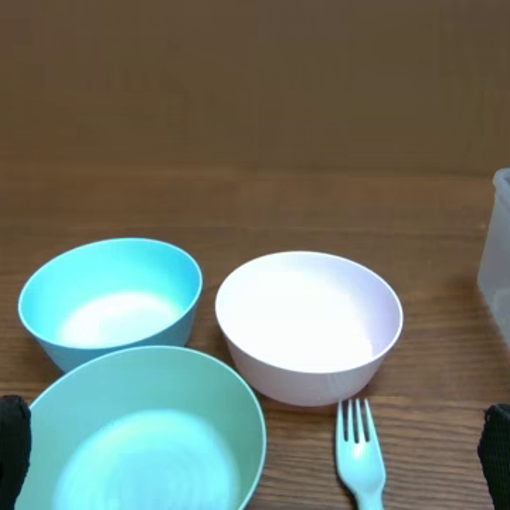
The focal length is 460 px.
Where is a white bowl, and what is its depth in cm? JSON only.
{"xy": [309, 310], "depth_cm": 34.4}
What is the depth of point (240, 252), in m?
0.43
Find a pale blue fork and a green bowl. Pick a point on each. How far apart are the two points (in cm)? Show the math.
Pale blue fork: pixel (360, 459), depth ≈ 24.6 cm
Green bowl: pixel (149, 432), depth ≈ 26.3 cm
Offset in the image plane ≈ 11.8 cm
Depth offset = 26.3 − 24.6 = 1.7 cm
Distance = √(offset in the image plane² + depth offset²) = √(11.8² + 1.7²) = 11.9 cm
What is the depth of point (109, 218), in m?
0.48
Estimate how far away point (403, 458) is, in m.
0.26
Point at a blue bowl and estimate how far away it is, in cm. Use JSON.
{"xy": [108, 299], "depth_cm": 36.0}
